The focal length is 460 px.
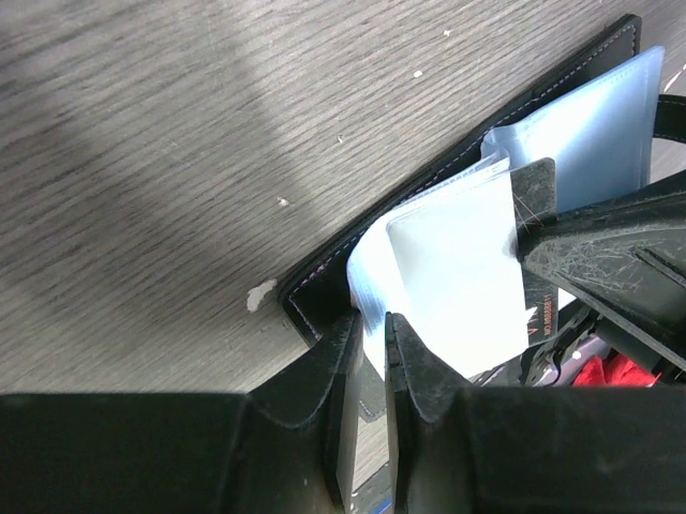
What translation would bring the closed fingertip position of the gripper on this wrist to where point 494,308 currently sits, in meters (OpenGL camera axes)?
(0.050, -0.001, -0.025)

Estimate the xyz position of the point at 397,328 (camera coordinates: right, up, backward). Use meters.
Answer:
(0.014, -0.018, -0.118)

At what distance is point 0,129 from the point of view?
0.223ft

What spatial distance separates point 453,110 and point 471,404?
108 millimetres

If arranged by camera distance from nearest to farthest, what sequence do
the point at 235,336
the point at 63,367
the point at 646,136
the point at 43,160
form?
the point at 43,160 → the point at 63,367 → the point at 235,336 → the point at 646,136

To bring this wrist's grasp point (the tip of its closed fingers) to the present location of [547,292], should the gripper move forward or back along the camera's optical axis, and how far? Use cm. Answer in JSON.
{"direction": "forward", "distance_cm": 2.7}

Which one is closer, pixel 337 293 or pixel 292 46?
pixel 292 46

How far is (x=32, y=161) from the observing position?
7.3 cm

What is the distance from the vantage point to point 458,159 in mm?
138

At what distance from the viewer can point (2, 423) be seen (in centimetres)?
3.4

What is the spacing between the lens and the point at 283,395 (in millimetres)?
79

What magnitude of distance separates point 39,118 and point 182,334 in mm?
58

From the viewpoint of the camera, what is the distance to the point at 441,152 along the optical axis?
0.134m

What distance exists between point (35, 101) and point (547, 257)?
139 mm

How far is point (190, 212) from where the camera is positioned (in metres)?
0.094

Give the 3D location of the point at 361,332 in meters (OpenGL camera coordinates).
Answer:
(0.006, -0.023, -0.141)

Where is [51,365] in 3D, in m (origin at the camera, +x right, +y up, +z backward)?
(-0.058, -0.022, -0.095)

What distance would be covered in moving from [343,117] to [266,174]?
0.071 ft

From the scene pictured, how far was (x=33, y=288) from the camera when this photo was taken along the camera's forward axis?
0.084 m

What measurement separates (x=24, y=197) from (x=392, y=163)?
80 mm

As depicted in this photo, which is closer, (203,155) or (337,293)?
(203,155)

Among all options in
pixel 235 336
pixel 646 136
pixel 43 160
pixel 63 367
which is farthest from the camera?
pixel 646 136

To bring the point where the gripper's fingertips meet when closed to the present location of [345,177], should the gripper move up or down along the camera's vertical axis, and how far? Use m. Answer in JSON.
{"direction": "up", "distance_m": 0.039}

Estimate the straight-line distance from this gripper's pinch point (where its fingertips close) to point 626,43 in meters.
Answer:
0.132

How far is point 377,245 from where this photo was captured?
0.448 feet

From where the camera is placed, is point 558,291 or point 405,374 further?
point 558,291

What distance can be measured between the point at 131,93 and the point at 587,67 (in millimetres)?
141
